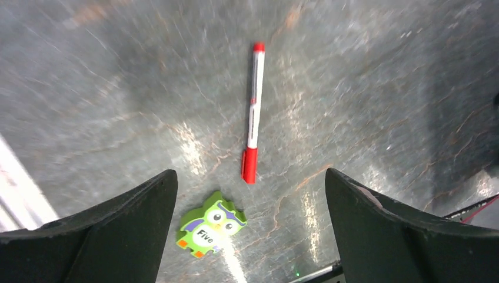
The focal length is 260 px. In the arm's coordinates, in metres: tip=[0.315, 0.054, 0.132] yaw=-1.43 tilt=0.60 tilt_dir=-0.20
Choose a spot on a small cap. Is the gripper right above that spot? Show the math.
Small cap: at (259, 48)
Going straight down, the gripper lands at: (226, 126)
Offset right in the picture ≈ 0.032 m
Offset up in the picture ≈ 0.072 m
Picture right, in the arm's axes = (cos(yaw), sin(yaw)) = (cos(-1.43), sin(-1.43)) = (0.140, -0.990)
Picture up, in the arm's axes = (-sin(yaw), cos(yaw)) = (0.990, 0.140)
Move = offset right × picture right + offset up × picture up = 0.032 × (0.140, -0.990) + 0.072 × (0.990, 0.140) = (0.076, -0.022) m
New position = tip + move = (0.315, 0.054) + (0.076, -0.022) = (0.391, 0.032) m
Length of the move = √(0.076² + (-0.022)²) = 0.079 m
Lined up (within 0.02 m)? 0.079 ≥ 0.02, so no
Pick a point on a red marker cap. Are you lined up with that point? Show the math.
Red marker cap: at (248, 168)
Going straight down, the gripper lands at: (226, 126)
Offset right in the picture ≈ 0.021 m
Offset up in the picture ≈ -0.045 m
Picture right, in the arm's axes = (cos(yaw), sin(yaw)) = (cos(-1.43), sin(-1.43)) = (0.140, -0.990)
Picture up, in the arm's axes = (-sin(yaw), cos(yaw)) = (0.990, 0.140)
Move = offset right × picture right + offset up × picture up = 0.021 × (0.140, -0.990) + (-0.045) × (0.990, 0.140) = (-0.042, -0.027) m
New position = tip + move = (0.315, 0.054) + (-0.042, -0.027) = (0.273, 0.027) m
Length of the move = √((-0.042)² + (-0.027)²) = 0.050 m
Lined up (within 0.02 m)? 0.050 ≥ 0.02, so no
